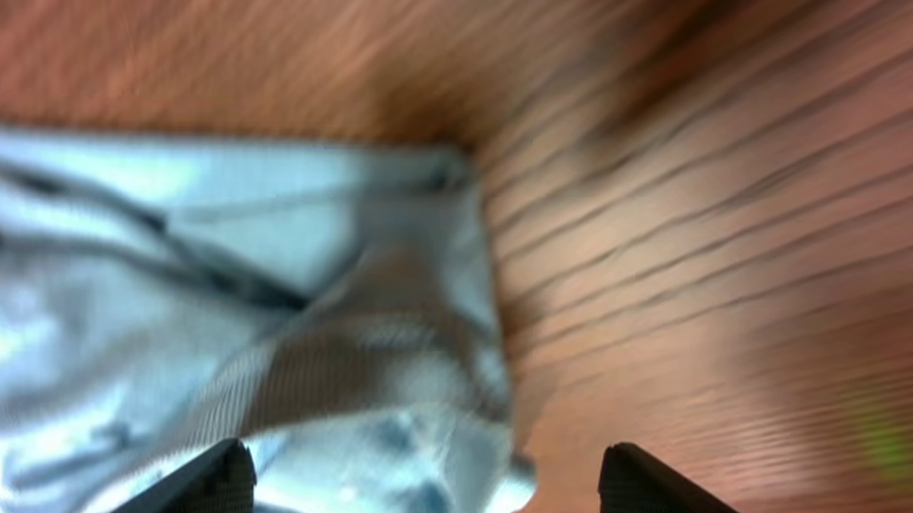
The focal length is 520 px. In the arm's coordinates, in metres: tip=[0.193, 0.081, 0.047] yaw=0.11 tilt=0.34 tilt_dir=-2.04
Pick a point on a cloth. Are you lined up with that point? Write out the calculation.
Cloth: at (193, 290)
Where the gripper would land: (452, 340)
Error right in the image ≈ -0.075 m
Error up in the image ≈ -0.010 m, ignoring height (the point only appears above the landing spot because of the viewpoint)
Image right, in the arm's axes = (cos(yaw), sin(yaw)) = (cos(0.11), sin(0.11)) = (0.994, 0.110)
Image up, in the arm's axes = (-sin(yaw), cos(yaw)) = (-0.110, 0.994)
Move = error right × image right + error up × image up = -0.075 × (0.994, 0.110) + (-0.010) × (-0.110, 0.994) = (-0.073, -0.018) m
Target = tip + move = (0.193, 0.081) + (-0.073, -0.018) = (0.120, 0.063) m
Length of the move = √((-0.073)² + (-0.018)²) = 0.075 m
Lined up (within 0.02 m)? 0.075 ≥ 0.02, so no
